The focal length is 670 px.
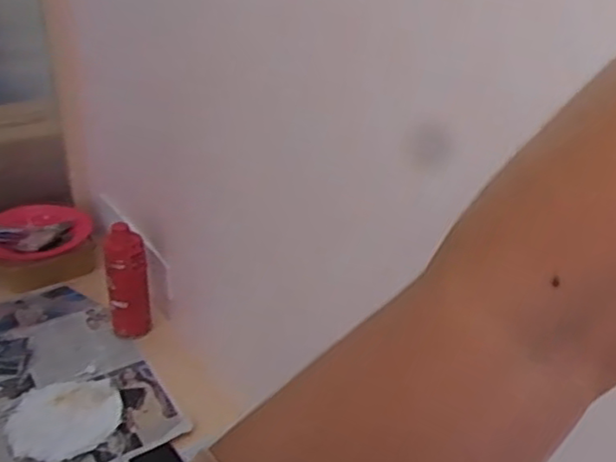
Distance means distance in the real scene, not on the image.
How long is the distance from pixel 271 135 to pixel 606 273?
1285 mm

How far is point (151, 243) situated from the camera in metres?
1.555

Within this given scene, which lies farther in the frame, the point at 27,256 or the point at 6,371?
the point at 27,256

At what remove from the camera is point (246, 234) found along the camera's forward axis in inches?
56.98

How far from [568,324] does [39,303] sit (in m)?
1.532

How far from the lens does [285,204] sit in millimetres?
1475

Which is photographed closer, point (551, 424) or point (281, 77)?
point (551, 424)

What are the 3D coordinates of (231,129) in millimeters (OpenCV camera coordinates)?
(-155, -208, 1391)

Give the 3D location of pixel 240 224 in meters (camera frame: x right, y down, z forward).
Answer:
(-0.144, -0.013, 1.453)

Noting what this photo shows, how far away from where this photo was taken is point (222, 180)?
1.440 m

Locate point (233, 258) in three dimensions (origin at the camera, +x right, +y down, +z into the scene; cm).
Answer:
(-16.0, 6.0, 146.3)

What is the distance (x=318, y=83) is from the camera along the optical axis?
1.384m

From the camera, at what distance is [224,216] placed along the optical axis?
145.7cm

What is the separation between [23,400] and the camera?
123.9 cm

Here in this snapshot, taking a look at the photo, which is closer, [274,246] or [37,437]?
[37,437]

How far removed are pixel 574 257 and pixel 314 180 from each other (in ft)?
4.376

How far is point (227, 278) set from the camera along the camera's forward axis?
4.807 ft

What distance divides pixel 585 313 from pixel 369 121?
4.179ft

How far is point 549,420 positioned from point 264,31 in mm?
1235

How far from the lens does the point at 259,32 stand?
1327 mm

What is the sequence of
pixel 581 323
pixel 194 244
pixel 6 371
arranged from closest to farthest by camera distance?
pixel 581 323, pixel 6 371, pixel 194 244

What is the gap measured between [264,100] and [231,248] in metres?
0.321

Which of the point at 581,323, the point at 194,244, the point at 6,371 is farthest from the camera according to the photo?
the point at 194,244
